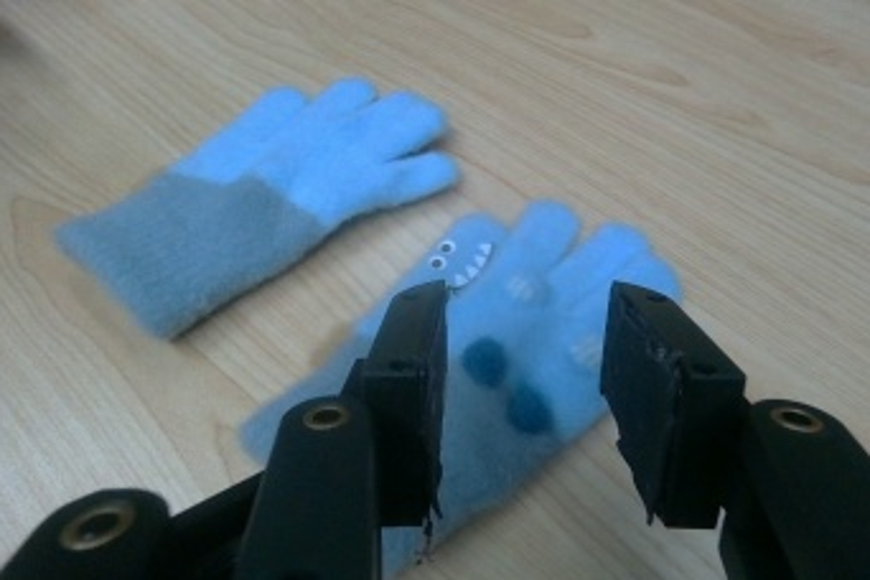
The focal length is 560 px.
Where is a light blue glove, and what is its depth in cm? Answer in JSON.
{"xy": [314, 161], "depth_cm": 19.4}
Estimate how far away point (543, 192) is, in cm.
20.6
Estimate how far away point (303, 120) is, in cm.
21.1
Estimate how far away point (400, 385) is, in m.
0.075
